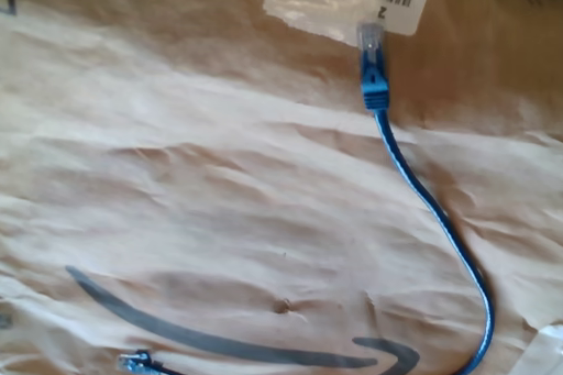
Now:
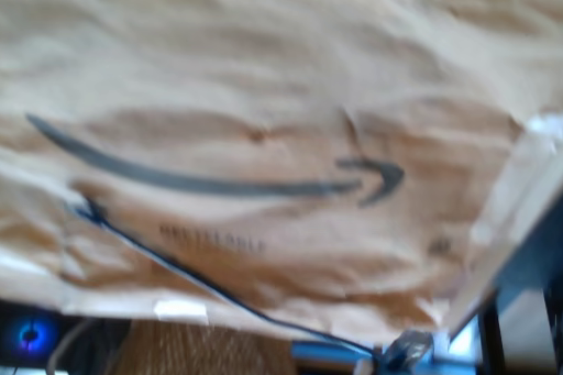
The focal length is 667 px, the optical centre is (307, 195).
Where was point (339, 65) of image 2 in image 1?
[367, 258]
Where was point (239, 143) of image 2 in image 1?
[263, 312]
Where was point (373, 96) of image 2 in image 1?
[396, 287]
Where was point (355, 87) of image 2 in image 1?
[380, 277]
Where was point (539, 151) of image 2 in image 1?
[550, 353]
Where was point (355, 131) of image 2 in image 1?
[375, 313]
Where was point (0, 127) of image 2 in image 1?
[40, 274]
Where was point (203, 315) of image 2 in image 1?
out of view
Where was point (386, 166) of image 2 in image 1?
[402, 349]
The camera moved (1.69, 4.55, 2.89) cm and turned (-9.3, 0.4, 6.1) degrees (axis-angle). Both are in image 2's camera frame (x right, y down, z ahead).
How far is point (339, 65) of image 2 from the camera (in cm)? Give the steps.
Same point in image 1: (367, 258)
Lens distortion: small
Corrected for the turn = (367, 258) rotated by (9.3, -0.4, -6.1) degrees = (363, 143)
Parallax in y = 143 - 65 = 78 px
Pixels from centre = 143 - 195 = -52 px
Depth = (focal length · move down - pixels from centre · move ahead) / parallax = (667 · 4.55 - (-52) · 2.89) / 78 = (3034.85 - (-150.28)) / 78 = 3185.13 / 78 = 40.8 cm
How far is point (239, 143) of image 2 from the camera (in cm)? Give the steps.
Same point in image 1: (263, 312)
Lens distortion: small
Corrected for the turn = (263, 312) rotated by (9.3, -0.4, -6.1) degrees = (266, 207)
Parallax in y = 207 - 143 = 64 px
Pixels from centre = 207 - 195 = 12 px
Depth = (focal length · move down - pixels from centre · move ahead) / parallax = (667 · 4.55 - 12 · 2.89) / 64 = (3034.85 - 34.68) / 64 = 3000.17 / 64 = 46.9 cm
